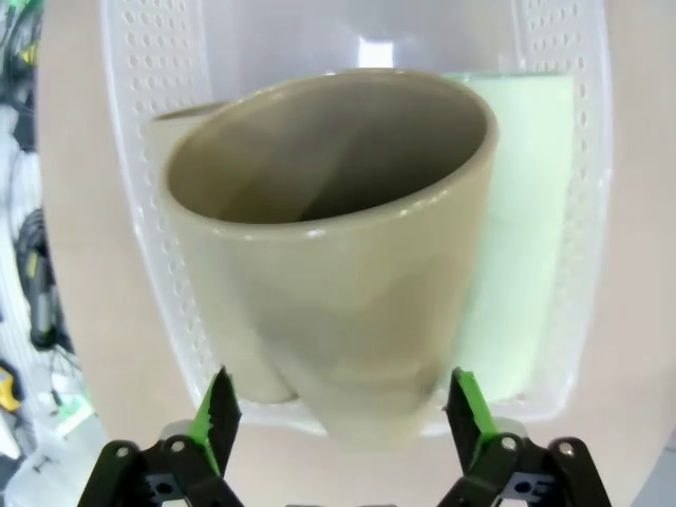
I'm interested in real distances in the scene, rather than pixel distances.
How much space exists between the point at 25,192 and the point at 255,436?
19.87 inches

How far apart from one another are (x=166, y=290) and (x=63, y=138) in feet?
0.643

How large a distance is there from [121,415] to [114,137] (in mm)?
271

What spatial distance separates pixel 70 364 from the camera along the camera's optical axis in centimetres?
51.5

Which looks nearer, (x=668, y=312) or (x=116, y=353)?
(x=668, y=312)

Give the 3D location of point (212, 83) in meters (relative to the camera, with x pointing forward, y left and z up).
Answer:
(0.218, 0.082, 0.119)

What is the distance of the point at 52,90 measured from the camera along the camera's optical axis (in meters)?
0.234

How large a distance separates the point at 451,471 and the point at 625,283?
20.5cm

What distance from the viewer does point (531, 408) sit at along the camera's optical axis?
0.594 ft

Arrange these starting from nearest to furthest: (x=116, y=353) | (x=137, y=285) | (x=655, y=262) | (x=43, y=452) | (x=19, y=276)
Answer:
1. (x=655, y=262)
2. (x=137, y=285)
3. (x=116, y=353)
4. (x=43, y=452)
5. (x=19, y=276)

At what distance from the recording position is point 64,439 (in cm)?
44.4

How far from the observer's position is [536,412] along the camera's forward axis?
0.589 feet

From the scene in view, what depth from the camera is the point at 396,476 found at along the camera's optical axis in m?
0.294

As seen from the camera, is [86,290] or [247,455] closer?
[86,290]

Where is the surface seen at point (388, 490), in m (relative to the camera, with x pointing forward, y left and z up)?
(0.302, -0.043, -0.199)

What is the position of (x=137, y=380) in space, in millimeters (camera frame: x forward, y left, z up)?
(308, 187, -104)

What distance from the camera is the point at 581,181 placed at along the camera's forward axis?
0.447 feet

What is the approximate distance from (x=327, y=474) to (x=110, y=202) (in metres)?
0.292

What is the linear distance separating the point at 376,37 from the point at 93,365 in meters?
0.372

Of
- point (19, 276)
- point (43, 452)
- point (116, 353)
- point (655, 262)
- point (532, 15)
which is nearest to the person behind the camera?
point (532, 15)

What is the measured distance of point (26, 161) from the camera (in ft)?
1.375

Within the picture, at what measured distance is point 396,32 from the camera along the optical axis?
192 millimetres
